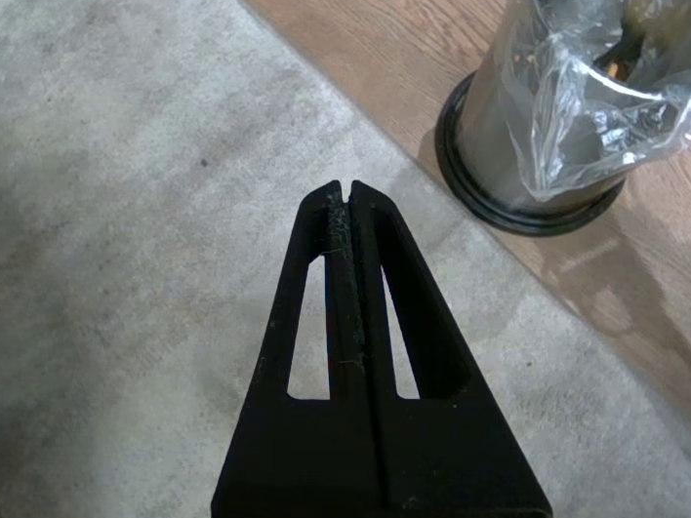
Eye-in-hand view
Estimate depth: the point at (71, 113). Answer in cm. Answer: 79.1 cm.
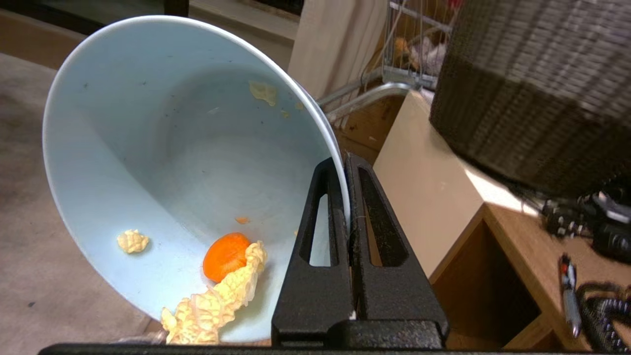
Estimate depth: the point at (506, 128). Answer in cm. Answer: 50.8 cm.
